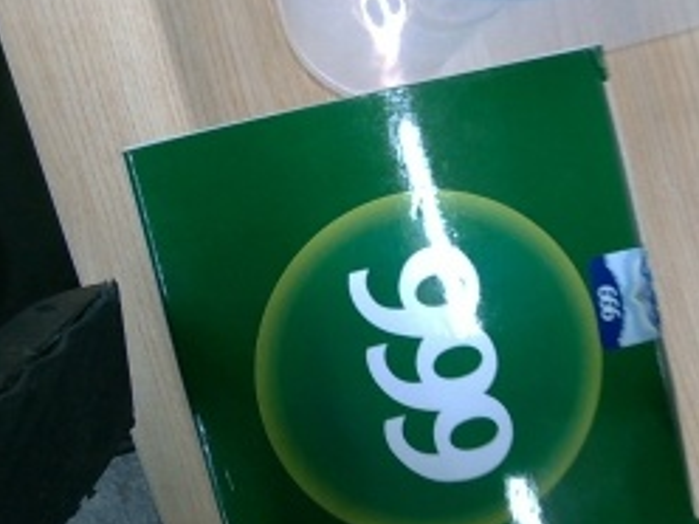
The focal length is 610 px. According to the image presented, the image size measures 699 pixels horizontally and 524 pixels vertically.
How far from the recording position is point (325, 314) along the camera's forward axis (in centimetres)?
9.3

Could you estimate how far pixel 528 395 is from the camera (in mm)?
95

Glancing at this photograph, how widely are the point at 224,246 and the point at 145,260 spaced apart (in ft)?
0.274

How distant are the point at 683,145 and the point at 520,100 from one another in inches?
4.46

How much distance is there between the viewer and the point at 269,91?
0.562ft

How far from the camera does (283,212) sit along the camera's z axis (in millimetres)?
92

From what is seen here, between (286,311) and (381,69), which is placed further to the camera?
(381,69)

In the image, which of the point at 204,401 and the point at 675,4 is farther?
the point at 675,4

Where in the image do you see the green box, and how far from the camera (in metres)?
(410,342), 0.093 metres

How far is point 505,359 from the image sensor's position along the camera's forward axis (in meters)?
0.094

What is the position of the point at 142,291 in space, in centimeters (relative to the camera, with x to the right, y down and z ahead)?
(-5.6, 0.8, 16.6)

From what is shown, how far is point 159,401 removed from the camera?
0.549ft

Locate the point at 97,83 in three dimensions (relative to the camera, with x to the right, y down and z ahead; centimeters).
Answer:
(-6.8, -4.8, 16.6)

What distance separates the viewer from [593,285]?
0.096 m

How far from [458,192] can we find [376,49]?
0.094 meters

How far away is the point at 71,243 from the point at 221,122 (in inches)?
2.02

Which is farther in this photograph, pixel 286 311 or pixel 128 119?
pixel 128 119

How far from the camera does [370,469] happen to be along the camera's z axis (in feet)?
0.305
